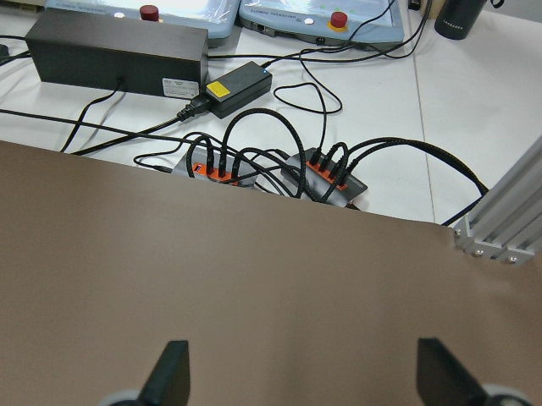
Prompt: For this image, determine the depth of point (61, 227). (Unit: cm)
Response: 34.2 cm.

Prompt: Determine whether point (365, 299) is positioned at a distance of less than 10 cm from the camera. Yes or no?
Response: No.

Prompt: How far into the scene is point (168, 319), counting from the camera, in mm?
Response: 307 mm.

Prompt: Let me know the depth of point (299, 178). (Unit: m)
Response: 0.423 m.

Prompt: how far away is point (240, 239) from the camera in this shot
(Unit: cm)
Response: 36.1 cm.

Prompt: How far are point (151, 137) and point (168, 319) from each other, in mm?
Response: 243 mm.

